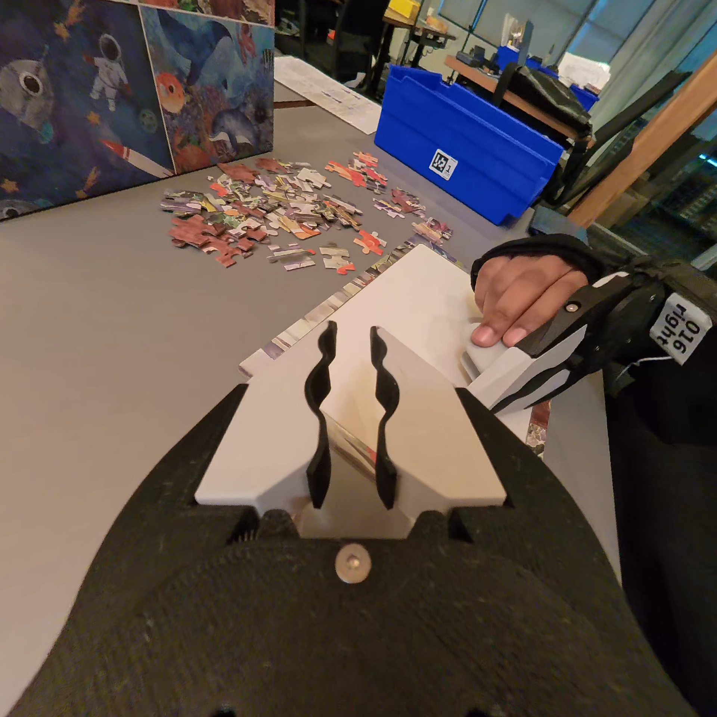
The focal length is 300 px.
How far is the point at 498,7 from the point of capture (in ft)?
14.491

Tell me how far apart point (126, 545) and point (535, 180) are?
0.559 metres

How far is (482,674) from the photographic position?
0.039 meters

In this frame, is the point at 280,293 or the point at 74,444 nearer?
the point at 74,444

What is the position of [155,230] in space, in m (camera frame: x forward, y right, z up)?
(0.244, -0.164, 0.104)

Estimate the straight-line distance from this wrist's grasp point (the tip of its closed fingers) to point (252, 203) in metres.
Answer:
0.228

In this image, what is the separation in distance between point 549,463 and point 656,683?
229 mm

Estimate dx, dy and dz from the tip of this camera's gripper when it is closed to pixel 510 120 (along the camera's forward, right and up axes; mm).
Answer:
(409, 284, 431)

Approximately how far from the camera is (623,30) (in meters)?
4.160

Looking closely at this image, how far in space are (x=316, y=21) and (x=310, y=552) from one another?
3076 millimetres

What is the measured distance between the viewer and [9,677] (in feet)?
0.336

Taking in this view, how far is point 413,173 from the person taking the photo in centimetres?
51.3

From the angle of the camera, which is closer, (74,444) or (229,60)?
(74,444)

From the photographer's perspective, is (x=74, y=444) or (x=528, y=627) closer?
(x=528, y=627)

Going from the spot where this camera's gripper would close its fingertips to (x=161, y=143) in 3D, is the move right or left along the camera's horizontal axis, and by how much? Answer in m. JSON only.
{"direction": "left", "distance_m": 0.176}

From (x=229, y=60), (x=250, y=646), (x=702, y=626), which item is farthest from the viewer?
(x=229, y=60)

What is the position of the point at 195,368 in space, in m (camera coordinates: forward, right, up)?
(0.188, -0.102, -0.006)

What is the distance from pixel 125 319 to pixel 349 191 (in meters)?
0.314

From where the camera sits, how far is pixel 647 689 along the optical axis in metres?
0.041

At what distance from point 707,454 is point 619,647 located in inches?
11.18

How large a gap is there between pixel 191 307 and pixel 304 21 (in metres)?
2.269

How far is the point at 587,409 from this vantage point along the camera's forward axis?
294mm

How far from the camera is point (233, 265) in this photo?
0.250m

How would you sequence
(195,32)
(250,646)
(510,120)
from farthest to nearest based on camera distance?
1. (510,120)
2. (195,32)
3. (250,646)

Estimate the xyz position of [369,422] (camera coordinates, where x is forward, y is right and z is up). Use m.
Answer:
(0.206, 0.008, -0.044)

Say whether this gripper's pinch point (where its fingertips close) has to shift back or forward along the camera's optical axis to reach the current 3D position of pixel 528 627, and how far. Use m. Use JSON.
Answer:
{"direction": "back", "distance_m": 0.109}

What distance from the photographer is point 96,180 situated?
0.238 m
